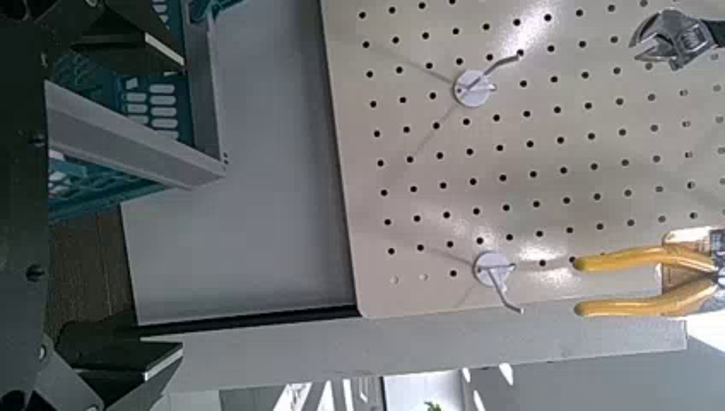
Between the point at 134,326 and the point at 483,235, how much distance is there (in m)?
0.39

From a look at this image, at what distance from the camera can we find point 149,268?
412mm

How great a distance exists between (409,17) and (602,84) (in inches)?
7.62

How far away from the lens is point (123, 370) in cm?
10.0

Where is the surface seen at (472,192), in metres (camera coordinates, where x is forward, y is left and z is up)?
(0.358, -0.105, 0.015)

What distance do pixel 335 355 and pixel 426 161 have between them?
0.23 m

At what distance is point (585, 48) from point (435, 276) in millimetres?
259

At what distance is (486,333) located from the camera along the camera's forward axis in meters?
0.39

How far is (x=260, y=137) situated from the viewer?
1.302 ft

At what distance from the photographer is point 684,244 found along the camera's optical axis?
266 millimetres

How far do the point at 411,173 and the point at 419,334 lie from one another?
17.4cm

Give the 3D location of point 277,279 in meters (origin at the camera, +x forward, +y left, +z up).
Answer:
(0.404, 0.094, -0.079)

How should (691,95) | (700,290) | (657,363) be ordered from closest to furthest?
(700,290), (691,95), (657,363)

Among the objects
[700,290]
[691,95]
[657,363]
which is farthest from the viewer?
[657,363]

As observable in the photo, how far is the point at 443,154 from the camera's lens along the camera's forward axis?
358 millimetres

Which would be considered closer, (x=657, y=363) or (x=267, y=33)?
(x=267, y=33)

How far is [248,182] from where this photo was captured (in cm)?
40.0

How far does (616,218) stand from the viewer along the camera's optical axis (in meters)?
0.35

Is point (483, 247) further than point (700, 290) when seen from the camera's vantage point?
Yes

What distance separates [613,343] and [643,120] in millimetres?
230

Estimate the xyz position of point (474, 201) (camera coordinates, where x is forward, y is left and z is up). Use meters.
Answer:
(0.359, -0.107, 0.007)

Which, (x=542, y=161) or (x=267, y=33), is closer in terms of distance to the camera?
(x=542, y=161)

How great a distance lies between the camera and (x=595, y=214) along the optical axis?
0.35 metres
